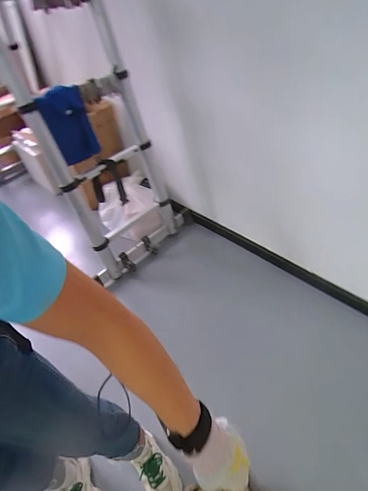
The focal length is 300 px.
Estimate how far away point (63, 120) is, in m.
1.05
